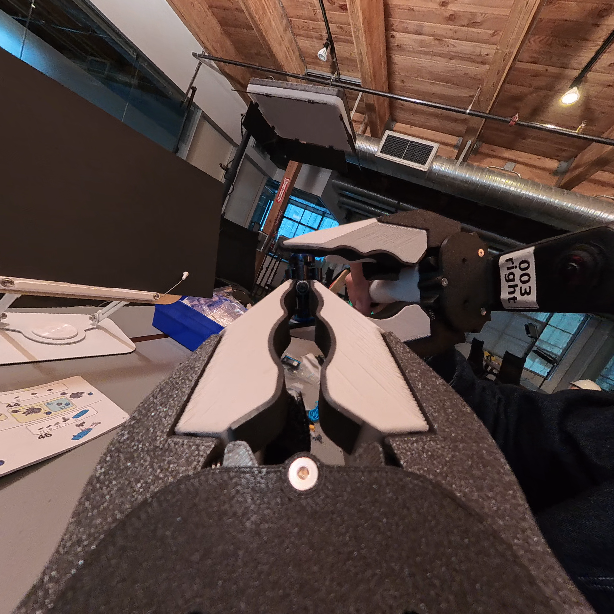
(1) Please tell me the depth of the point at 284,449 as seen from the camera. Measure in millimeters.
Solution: 358 millimeters
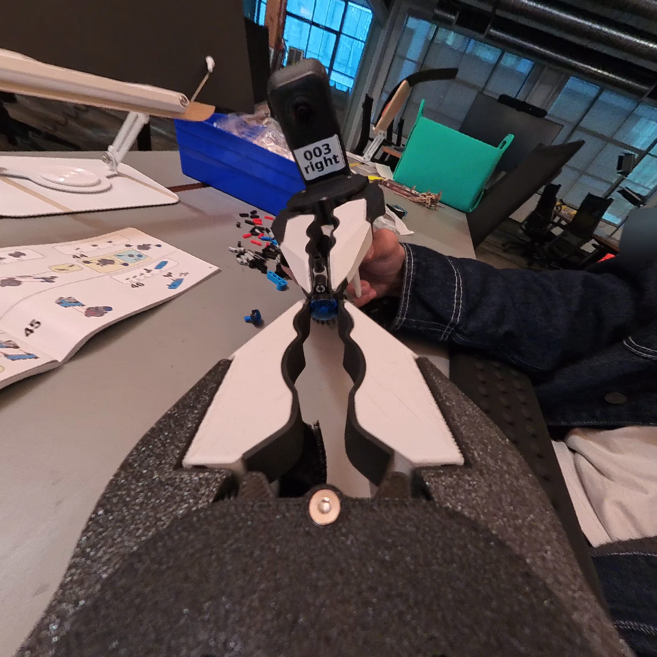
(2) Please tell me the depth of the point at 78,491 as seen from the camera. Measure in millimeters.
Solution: 148 millimeters
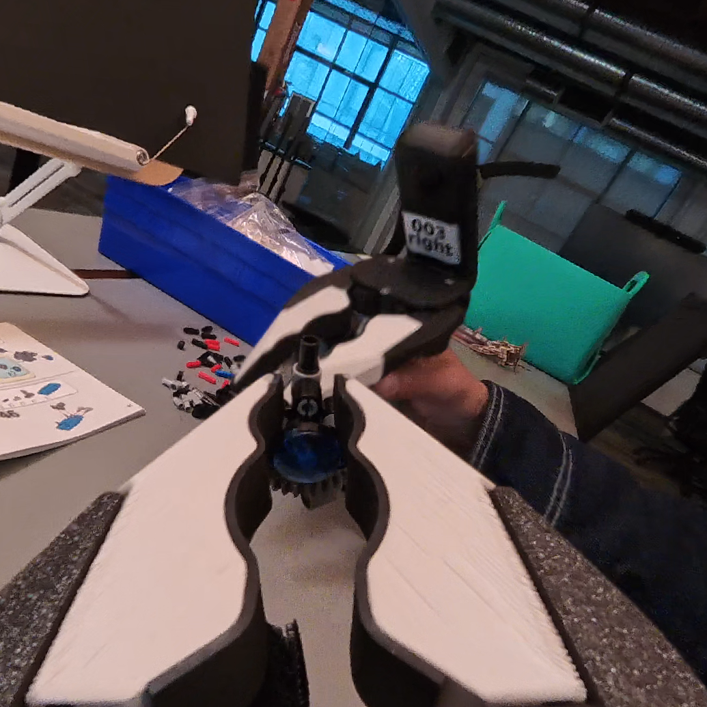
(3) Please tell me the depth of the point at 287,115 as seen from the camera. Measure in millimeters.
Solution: 4200 millimeters
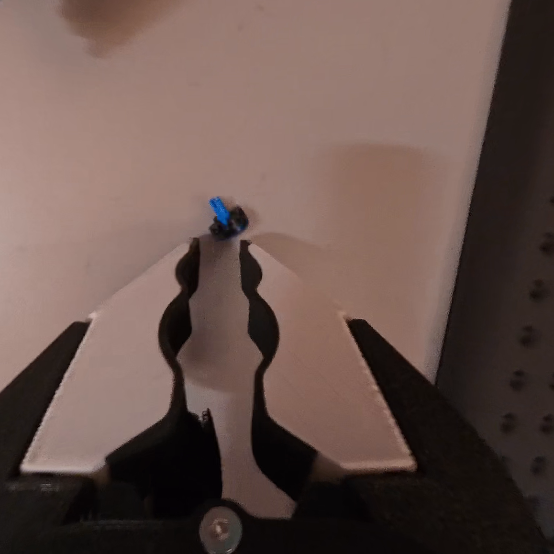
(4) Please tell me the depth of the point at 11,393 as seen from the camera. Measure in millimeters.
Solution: 68 millimeters
